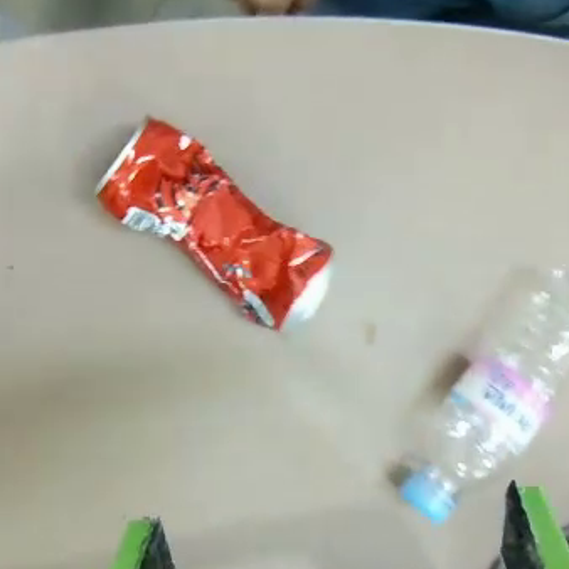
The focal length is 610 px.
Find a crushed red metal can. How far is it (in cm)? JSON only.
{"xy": [216, 248], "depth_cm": 30.0}
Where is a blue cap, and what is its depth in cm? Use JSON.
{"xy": [428, 495], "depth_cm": 33.4}
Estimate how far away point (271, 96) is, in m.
0.332
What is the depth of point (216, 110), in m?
0.328
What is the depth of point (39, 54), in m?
0.308
